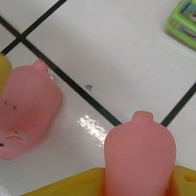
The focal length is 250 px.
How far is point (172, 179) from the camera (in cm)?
8.0
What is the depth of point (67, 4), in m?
0.160
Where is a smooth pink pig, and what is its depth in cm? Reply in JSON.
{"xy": [138, 169], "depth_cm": 7.8}
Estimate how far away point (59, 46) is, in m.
0.150
